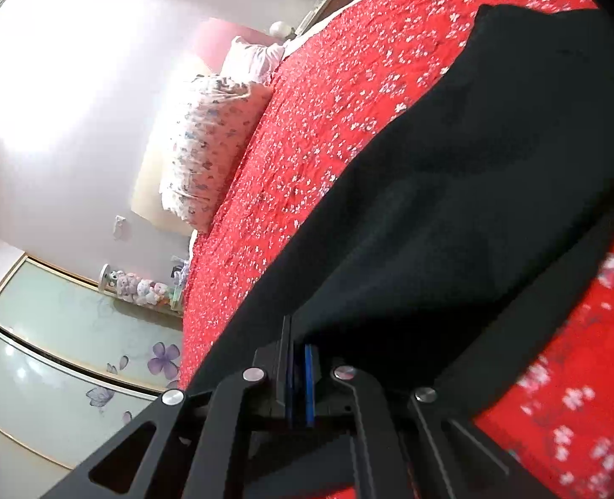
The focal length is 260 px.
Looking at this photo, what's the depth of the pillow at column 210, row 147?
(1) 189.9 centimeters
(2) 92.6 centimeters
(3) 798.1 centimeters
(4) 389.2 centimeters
(2)
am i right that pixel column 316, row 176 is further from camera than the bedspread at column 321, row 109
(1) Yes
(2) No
(2)
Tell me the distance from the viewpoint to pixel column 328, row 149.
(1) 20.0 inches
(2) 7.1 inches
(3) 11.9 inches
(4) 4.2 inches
(3)
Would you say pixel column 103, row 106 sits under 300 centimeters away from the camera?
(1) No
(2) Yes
(2)
